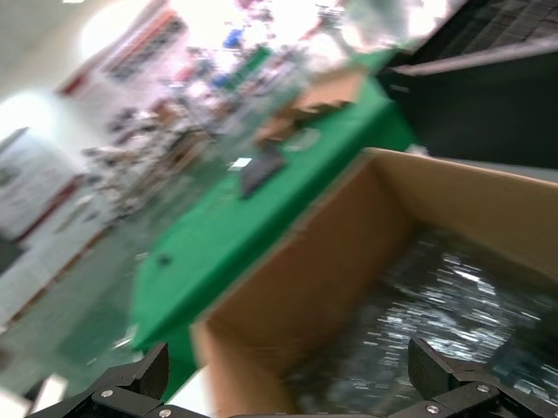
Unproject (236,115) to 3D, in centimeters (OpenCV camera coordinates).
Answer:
(-82.6, -190.6, 707.2)

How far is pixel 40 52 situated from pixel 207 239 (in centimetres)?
731.8

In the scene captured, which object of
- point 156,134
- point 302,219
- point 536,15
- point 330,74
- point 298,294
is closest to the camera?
point 298,294

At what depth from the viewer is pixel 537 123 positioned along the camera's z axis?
338 millimetres

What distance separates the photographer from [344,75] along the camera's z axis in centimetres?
118.4

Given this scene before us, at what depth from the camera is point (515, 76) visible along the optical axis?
0.316 meters

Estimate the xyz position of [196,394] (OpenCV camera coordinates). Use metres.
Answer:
(-0.128, 0.298, 0.541)

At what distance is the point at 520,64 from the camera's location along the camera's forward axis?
303 millimetres

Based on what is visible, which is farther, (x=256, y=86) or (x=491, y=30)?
(x=256, y=86)

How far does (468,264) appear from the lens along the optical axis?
1.003 ft

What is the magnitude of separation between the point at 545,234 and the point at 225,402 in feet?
0.783

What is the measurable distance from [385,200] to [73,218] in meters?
8.126

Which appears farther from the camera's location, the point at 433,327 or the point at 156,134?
the point at 156,134

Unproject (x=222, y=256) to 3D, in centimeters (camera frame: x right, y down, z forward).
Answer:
(-13.6, 12.3, 86.1)

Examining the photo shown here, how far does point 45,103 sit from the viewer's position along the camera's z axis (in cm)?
647.5

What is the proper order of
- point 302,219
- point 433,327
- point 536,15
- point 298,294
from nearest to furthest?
point 433,327, point 298,294, point 536,15, point 302,219

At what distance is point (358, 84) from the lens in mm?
1076

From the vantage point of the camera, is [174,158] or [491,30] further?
[174,158]

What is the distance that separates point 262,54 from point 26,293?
6843 mm

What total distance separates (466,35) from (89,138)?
7611mm

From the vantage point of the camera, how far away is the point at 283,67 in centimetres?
689.5

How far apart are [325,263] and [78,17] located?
25.588 feet

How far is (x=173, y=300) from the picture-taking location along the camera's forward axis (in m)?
0.876
